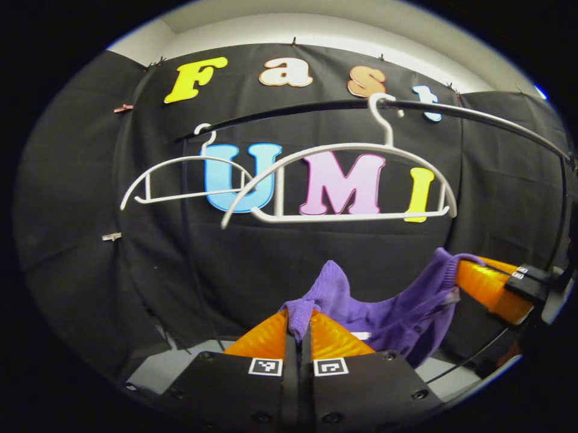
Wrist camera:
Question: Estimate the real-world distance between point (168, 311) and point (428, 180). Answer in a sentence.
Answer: Point (428, 180) lies at a distance from point (168, 311) of about 163.3 cm.

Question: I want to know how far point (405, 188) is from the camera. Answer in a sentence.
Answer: From the lens, point (405, 188) is about 75.5 cm away.

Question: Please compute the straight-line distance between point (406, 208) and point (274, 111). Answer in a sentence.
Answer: The vector from point (406, 208) to point (274, 111) has a length of 78.9 cm.

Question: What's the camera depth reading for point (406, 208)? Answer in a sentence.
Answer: Point (406, 208) sits 77.7 cm from the camera.

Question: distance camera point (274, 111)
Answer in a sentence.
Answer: As far as I can tell, point (274, 111) is 25.2 cm from the camera.

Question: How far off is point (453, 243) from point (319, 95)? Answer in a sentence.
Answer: As the crow flies, point (319, 95) to point (453, 243) is 108.7 cm.

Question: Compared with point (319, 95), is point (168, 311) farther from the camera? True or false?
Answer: true

